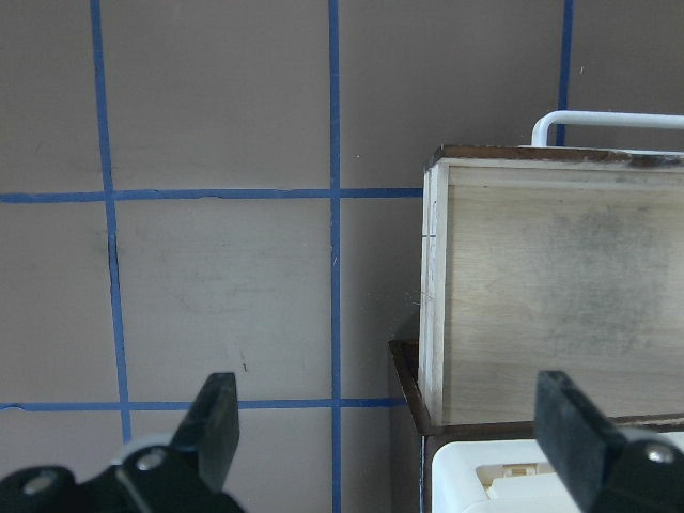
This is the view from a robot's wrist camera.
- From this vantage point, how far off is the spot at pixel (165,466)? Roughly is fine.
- Roughly 4 in
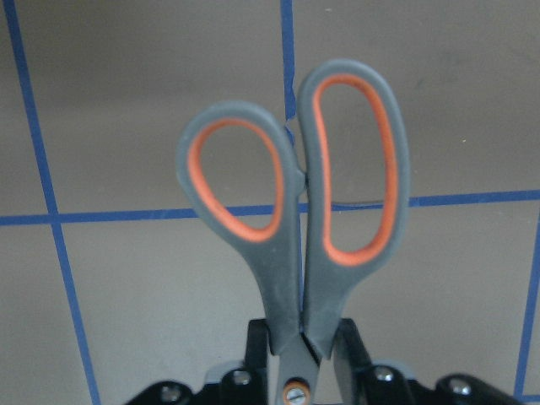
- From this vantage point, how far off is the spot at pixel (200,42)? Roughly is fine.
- Roughly 13 in
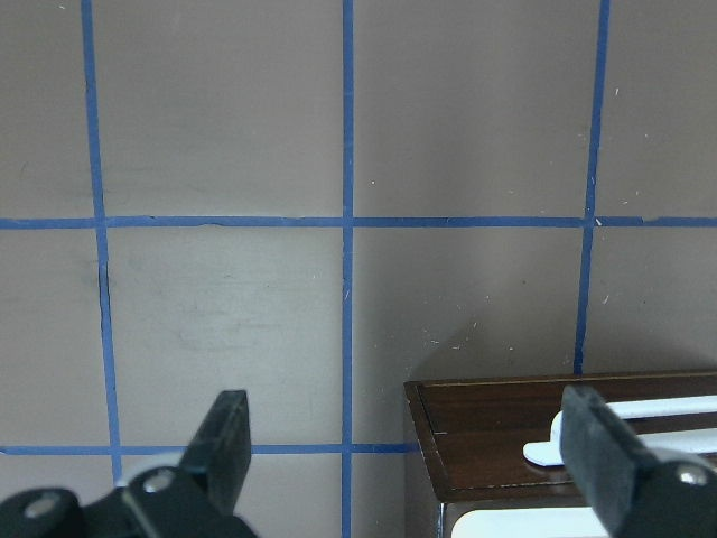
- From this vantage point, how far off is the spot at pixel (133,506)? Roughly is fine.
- Roughly 4 in
